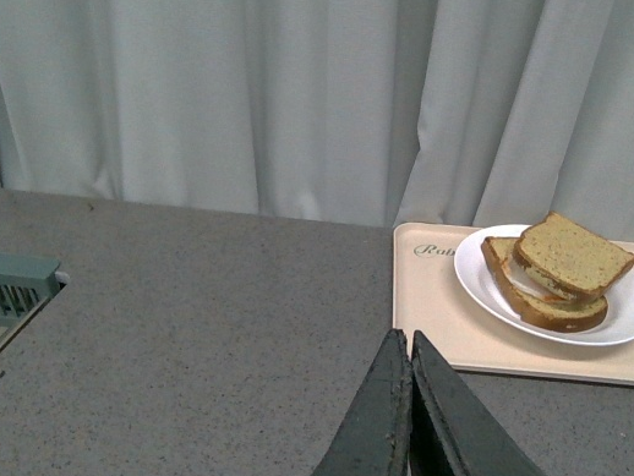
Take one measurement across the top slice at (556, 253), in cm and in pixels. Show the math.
Real size ~ 10.6 cm
Edges: (522, 234), (612, 284)
Size in pixels = sqrt((612 - 522)**2 + (284 - 234)**2) = 103 px
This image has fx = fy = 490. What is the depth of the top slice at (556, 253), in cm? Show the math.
Depth = focal length * real size / size in pixels = 490 * 10.6 / 103 = 50.4 cm
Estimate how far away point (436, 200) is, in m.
0.662
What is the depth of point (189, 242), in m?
0.632
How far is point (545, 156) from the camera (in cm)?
60.9
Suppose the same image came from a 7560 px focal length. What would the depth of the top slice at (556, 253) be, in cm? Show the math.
Depth = focal length * real size / size in pixels = 7560 * 10.6 / 103 = 778.0 cm
